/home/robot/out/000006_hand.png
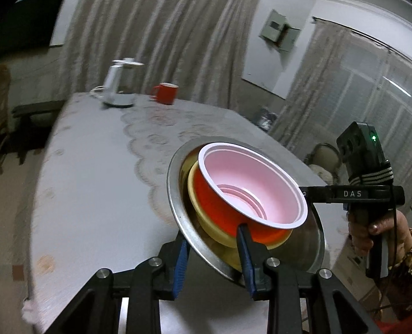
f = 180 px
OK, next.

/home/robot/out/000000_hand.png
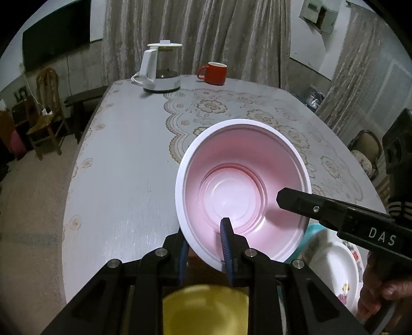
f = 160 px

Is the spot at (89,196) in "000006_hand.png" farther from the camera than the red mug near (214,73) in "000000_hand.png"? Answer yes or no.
No.
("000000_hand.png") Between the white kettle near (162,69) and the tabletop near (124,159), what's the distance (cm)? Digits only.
34.7
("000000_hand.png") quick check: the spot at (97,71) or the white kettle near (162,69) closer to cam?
white kettle near (162,69)
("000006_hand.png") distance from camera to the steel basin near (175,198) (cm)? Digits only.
11.9
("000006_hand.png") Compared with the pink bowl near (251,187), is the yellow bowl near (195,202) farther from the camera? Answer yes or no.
No.
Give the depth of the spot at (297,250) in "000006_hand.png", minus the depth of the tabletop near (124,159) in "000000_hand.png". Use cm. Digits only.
-10.5
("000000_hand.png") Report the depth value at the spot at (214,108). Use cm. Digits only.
42.2
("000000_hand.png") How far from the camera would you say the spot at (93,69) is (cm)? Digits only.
107.5
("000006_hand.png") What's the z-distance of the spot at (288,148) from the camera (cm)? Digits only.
255.6
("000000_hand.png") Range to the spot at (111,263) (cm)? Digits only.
6.3
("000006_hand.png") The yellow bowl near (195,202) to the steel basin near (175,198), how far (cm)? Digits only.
1.7
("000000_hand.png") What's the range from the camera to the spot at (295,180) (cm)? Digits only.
13.0
